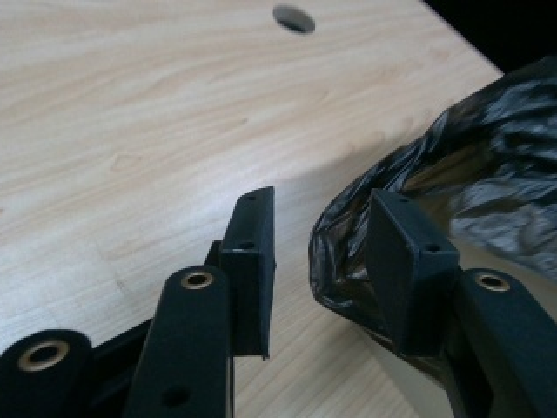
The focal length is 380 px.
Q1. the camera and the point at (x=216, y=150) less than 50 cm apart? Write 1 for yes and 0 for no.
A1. 1

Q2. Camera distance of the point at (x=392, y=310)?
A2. 8.5 cm

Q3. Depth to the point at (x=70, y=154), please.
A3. 24.5 cm

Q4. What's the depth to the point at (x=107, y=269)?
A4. 21.4 cm

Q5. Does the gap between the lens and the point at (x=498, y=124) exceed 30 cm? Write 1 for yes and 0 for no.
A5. 0

